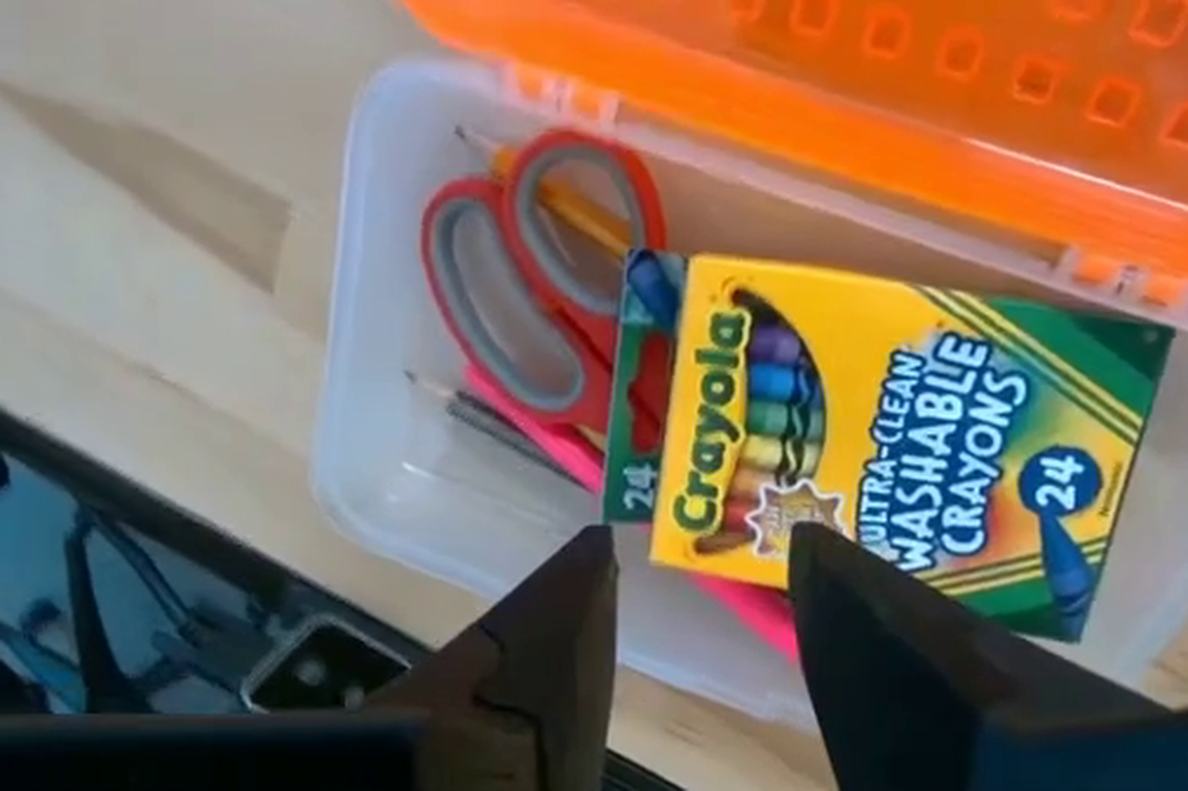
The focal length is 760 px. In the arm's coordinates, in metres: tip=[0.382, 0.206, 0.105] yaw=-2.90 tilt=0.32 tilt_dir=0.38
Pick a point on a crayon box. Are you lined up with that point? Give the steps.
Crayon box: at (874, 451)
Spot straight below the gripper: (783, 397)
Gap right in the image ≈ 0.020 m
Gap up in the image ≈ -0.009 m
Image right, in the arm's axes = (cos(yaw), sin(yaw)) = (cos(-2.90), sin(-2.90)) = (-0.971, -0.239)
Image up, in the arm's axes = (-sin(yaw), cos(yaw)) = (0.239, -0.971)
Move = gap right × image right + gap up × image up = 0.020 × (-0.971, -0.239) + (-0.009) × (0.239, -0.971) = (-0.022, 0.004) m
Target = tip + move = (0.382, 0.206) + (-0.022, 0.004) = (0.360, 0.210) m
Distance to move = √((-0.022)² + 0.004²) = 0.022 m
Lined up (within 0.02 m)? 0.022 ≥ 0.02, so no
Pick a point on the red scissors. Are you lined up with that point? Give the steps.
Red scissors: at (534, 247)
Spot straight below the gripper: (783, 397)
Gap right in the image ≈ -0.075 m
Gap up in the image ≈ 0.023 m
Image right, in the arm's axes = (cos(yaw), sin(yaw)) = (cos(-2.90), sin(-2.90)) = (-0.971, -0.239)
Image up, in the arm's axes = (-sin(yaw), cos(yaw)) = (0.239, -0.971)
Move = gap right × image right + gap up × image up = -0.075 × (-0.971, -0.239) + 0.023 × (0.239, -0.971) = (0.078, -0.004) m
Target = tip + move = (0.382, 0.206) + (0.078, -0.004) = (0.460, 0.202) m
Distance to move = √(0.078² + (-0.004)²) = 0.078 m
Lined up (within 0.02 m)? 0.078 ≥ 0.02, so no
